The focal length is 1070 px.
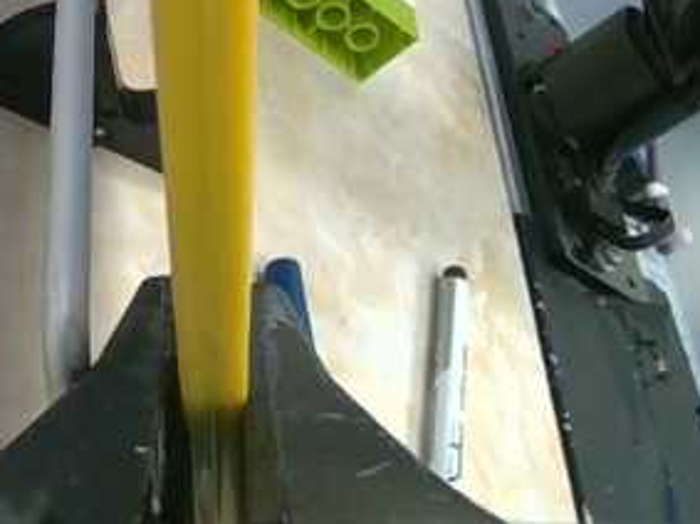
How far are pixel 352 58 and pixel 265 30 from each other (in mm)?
46

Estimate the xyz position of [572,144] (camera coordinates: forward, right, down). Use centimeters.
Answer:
(52.8, 10.5, -5.7)

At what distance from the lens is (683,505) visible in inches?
18.01

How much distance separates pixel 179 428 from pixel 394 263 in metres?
0.28

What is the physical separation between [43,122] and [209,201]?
0.732 feet

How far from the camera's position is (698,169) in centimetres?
71.3

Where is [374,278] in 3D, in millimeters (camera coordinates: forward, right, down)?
(375, 7, 5)

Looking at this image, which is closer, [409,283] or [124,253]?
[124,253]

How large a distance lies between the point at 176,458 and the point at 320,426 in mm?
17

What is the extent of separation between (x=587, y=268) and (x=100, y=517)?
43.6 centimetres

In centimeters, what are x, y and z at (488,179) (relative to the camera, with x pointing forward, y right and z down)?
(48.1, 5.9, -3.7)

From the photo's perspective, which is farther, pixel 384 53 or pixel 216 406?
pixel 384 53

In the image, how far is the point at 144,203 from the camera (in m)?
0.30

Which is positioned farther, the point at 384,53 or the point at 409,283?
the point at 384,53

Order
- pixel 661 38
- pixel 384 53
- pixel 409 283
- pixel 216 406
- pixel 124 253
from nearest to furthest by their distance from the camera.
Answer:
pixel 216 406, pixel 124 253, pixel 409 283, pixel 384 53, pixel 661 38

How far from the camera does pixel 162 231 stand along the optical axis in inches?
11.89

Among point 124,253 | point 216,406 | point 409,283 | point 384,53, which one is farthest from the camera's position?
point 384,53

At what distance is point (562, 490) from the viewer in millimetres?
401

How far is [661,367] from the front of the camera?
0.50 meters

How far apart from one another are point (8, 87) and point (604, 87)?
0.32 meters

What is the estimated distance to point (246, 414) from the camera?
0.11m

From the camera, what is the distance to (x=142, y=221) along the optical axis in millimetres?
298

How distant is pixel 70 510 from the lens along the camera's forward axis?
0.07 metres
